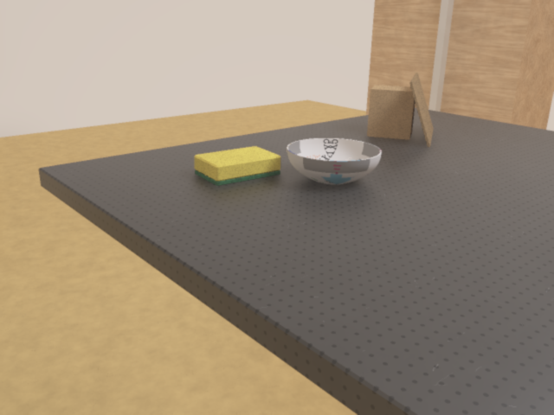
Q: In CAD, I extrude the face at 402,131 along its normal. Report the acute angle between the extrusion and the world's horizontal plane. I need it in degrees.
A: 0
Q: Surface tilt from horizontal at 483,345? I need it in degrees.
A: 0
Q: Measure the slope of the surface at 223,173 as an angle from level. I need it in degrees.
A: 90
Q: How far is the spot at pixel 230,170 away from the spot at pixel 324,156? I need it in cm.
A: 15.7
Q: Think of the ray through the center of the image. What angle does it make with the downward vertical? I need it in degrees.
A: 70
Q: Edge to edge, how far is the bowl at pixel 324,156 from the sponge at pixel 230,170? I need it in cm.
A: 1.2
